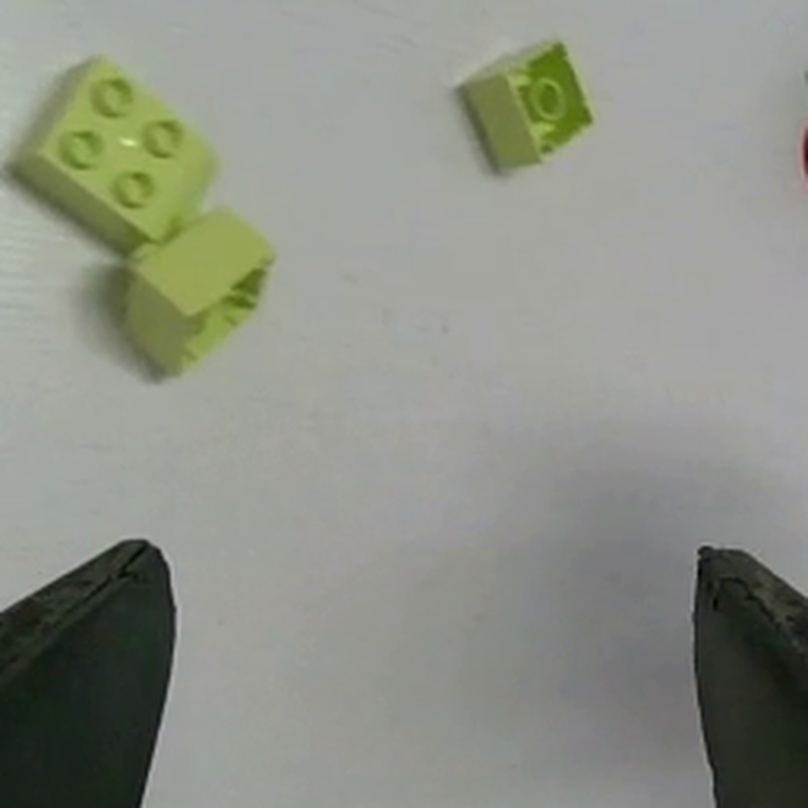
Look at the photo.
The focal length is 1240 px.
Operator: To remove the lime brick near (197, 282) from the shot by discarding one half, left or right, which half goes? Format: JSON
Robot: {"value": "left"}
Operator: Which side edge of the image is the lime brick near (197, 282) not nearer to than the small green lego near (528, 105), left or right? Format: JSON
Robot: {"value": "right"}
